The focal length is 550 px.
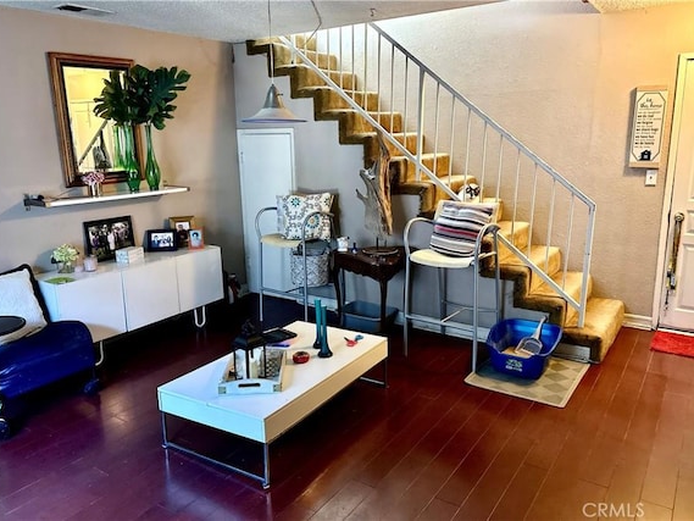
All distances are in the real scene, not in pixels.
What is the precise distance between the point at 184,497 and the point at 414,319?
2.25 m

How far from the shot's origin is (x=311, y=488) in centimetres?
252

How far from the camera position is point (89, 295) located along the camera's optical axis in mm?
3699

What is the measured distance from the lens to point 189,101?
15.6 ft

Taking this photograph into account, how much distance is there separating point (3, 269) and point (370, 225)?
254 centimetres

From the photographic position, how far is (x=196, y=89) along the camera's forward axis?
4792mm

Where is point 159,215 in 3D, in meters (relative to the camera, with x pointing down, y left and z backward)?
(-0.38, 1.58, -4.61)

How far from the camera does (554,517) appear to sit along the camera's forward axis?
2.31 meters

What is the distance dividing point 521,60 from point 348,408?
3.08 metres

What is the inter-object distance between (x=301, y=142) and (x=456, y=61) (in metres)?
1.49

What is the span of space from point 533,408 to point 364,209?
6.89 feet

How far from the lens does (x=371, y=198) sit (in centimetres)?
408

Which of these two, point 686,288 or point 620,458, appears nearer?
point 620,458

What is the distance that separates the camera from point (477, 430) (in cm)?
301

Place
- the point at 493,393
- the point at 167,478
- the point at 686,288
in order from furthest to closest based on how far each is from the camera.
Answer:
the point at 686,288 > the point at 493,393 > the point at 167,478

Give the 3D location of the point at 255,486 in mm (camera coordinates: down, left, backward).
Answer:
(1041, 423, -2535)

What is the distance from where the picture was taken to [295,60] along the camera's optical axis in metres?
4.74

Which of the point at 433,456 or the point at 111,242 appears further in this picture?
the point at 111,242

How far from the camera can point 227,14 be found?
3.73 metres

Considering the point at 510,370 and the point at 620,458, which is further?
the point at 510,370

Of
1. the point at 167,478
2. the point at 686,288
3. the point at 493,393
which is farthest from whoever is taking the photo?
the point at 686,288

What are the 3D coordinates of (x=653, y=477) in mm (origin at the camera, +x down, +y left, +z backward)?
(1004, -1414, -2586)

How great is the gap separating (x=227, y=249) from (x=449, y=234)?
242 cm
